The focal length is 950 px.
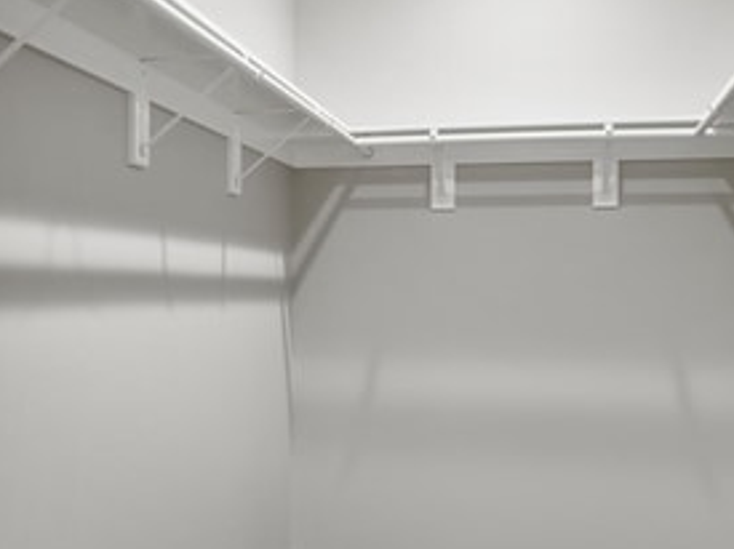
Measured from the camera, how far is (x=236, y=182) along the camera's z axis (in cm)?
282

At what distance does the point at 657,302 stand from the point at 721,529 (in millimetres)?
798

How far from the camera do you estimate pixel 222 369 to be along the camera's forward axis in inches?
109

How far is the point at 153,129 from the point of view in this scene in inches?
90.5

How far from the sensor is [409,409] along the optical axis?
343cm

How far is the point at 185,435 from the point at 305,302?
3.63 feet

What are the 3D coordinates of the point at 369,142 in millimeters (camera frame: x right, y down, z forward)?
(5, -426, 3150)

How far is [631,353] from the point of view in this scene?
3311 millimetres

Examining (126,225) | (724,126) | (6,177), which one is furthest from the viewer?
(724,126)

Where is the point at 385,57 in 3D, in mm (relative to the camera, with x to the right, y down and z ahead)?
(63, -775, 3487)

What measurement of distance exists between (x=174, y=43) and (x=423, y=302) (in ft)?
5.26

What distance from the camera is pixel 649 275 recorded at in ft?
10.9

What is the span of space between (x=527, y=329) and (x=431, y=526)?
791 mm

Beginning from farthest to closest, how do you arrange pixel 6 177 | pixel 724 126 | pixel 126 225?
pixel 724 126, pixel 126 225, pixel 6 177

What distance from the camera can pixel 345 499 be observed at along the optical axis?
3463 millimetres

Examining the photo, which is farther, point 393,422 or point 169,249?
point 393,422

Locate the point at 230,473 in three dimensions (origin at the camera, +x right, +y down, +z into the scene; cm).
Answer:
(-41, 60, 283)

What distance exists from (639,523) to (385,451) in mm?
910

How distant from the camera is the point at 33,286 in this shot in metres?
1.73

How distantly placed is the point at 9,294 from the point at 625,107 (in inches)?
92.5

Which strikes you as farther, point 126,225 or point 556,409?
point 556,409

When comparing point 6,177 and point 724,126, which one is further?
point 724,126

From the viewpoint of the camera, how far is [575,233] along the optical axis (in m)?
3.36
